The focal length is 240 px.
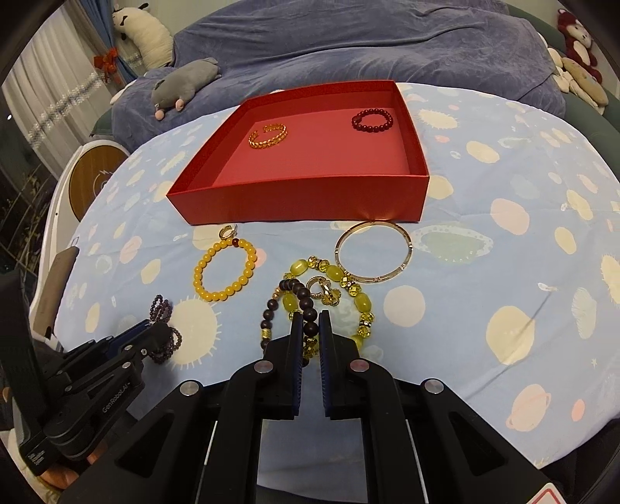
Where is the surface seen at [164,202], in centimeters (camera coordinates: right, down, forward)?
(-21.6, -8.5, 29.8)

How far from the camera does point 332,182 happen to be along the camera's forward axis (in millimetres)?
167

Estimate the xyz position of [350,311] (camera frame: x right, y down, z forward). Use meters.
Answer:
(0.027, 0.035, 0.162)

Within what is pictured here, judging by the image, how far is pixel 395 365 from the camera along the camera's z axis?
0.14 metres

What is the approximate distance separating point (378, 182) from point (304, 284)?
3.66 inches

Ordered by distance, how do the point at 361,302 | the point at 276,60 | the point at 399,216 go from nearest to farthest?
the point at 361,302, the point at 399,216, the point at 276,60

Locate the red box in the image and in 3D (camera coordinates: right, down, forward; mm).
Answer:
[302, 198], at (-7, -50, 187)

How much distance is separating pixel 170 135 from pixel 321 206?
552 mm

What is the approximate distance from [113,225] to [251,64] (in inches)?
47.02

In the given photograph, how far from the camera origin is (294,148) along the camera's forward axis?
285 millimetres

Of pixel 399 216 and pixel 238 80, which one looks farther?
pixel 238 80

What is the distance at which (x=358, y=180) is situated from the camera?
16.1cm

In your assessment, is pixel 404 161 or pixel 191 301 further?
pixel 404 161

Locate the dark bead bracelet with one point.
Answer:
(306, 306)

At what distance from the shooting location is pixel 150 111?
0.84m

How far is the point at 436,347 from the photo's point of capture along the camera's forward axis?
134 mm

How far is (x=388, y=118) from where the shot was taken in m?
0.28

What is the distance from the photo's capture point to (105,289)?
0.24 metres

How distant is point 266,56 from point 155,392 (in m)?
1.42
